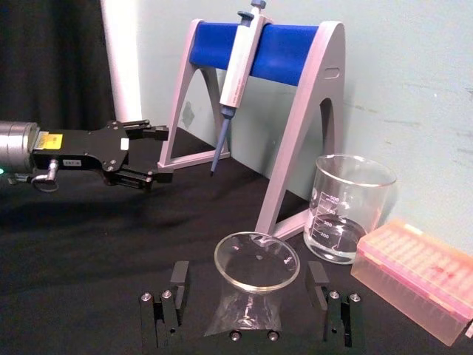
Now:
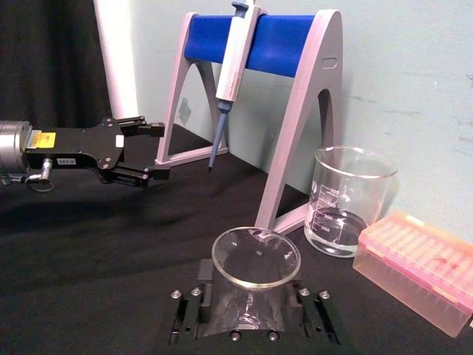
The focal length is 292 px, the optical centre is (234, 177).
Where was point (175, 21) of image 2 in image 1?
[181, 26]
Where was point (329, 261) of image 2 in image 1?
[327, 267]
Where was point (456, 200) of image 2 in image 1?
[454, 210]
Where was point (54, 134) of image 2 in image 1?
[61, 135]
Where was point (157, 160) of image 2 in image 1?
[159, 163]
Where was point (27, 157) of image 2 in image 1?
[34, 157]
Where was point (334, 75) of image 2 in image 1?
[336, 84]
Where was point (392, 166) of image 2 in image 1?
[392, 175]
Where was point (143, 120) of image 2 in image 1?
[148, 124]
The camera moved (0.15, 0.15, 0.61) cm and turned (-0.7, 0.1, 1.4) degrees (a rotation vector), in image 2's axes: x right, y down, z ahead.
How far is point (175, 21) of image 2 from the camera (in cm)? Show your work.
In image 1: (181, 26)
Lens distortion: small
Without the rotation = (181, 26) rotated by (0.7, -0.1, -1.4) degrees = (176, 23)
Shift in y = 23 - 21 = 2 px, too small to triangulate
Depth: about 70.3 cm
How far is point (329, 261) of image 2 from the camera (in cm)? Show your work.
In image 1: (327, 267)
Lens distortion: small
Without the rotation = (327, 267) rotated by (0.7, -0.1, -1.4) degrees = (328, 261)
Shift in x = 328 - 329 = -1 px, too small to triangulate
Depth: about 35.6 cm
